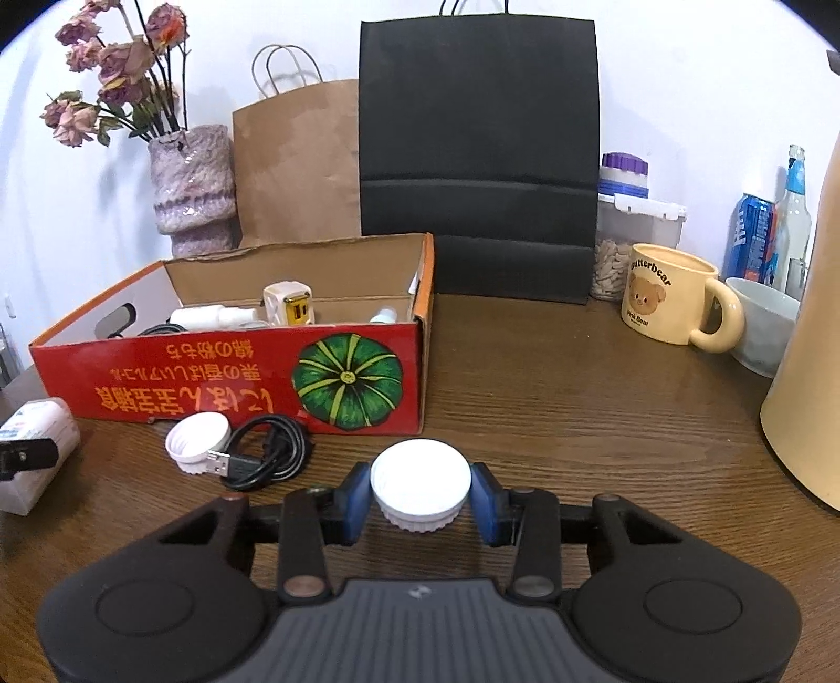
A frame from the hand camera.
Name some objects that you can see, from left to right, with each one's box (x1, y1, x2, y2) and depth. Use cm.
- red cardboard box: [30, 234, 434, 434]; 19.3 cm
- flower vase: [148, 125, 236, 257]; 40.6 cm
- white bottle: [170, 304, 258, 332]; 33.2 cm
- black USB cable: [206, 414, 312, 491]; 19.2 cm
- brown paper bag: [233, 45, 361, 246]; 41.6 cm
- black paper bag: [359, 14, 600, 302]; 33.4 cm
- clear plastic container: [590, 194, 687, 301]; 34.9 cm
- yellow bear mug: [622, 244, 744, 353]; 29.5 cm

